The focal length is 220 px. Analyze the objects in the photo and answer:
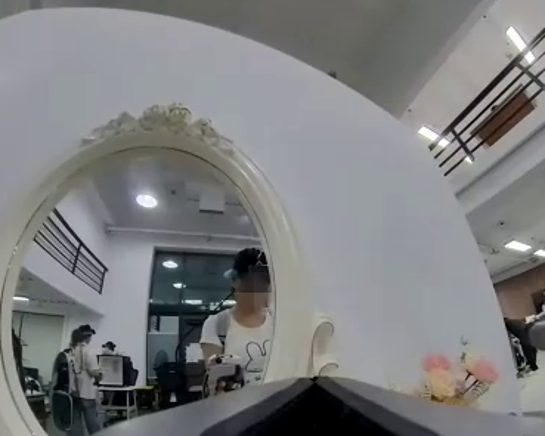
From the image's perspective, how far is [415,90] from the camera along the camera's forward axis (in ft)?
11.76

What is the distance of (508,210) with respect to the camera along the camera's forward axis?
216.6 cm

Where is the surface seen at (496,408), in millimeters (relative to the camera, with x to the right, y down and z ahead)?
(588, 486, 265)

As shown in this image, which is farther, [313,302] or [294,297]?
[313,302]

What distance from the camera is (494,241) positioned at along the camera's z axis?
10.168 ft

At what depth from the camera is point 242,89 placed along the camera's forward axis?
2.382 ft

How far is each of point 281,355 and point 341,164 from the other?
1.746ft

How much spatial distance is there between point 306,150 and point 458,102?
4386 millimetres

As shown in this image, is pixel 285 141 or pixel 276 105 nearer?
pixel 285 141

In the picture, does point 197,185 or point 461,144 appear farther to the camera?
point 461,144

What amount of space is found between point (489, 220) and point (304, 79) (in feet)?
11.60

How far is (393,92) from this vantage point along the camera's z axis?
3.89 m

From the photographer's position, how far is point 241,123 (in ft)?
1.98

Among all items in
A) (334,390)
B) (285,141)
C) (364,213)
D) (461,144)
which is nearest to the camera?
(334,390)

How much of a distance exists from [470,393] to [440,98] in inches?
191.96

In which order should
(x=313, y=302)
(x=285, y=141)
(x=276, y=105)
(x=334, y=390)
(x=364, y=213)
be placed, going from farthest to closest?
(x=276, y=105) → (x=285, y=141) → (x=364, y=213) → (x=313, y=302) → (x=334, y=390)

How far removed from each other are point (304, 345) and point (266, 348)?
0.06 metres

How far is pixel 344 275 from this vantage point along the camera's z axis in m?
0.41

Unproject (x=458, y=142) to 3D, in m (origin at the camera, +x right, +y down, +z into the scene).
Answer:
(2.599, -1.230, 2.558)

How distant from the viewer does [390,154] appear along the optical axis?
2.560 ft

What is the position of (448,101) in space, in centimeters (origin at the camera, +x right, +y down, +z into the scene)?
(303.5, -230.4, 319.2)

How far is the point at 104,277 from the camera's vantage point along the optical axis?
338 millimetres

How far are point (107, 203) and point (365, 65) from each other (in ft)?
15.99
